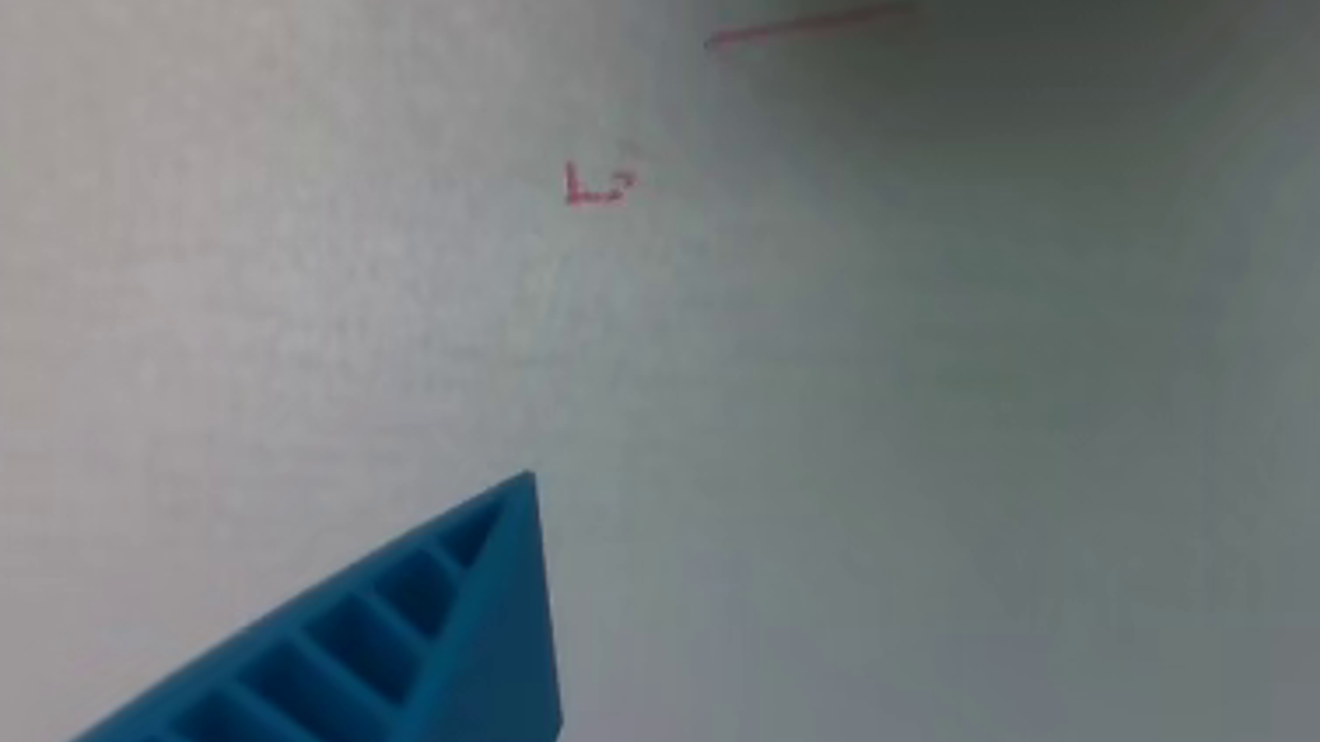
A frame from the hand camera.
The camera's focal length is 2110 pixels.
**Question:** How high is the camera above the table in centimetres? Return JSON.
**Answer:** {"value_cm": 33.7}

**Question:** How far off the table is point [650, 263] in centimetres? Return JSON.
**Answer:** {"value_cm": 0.0}

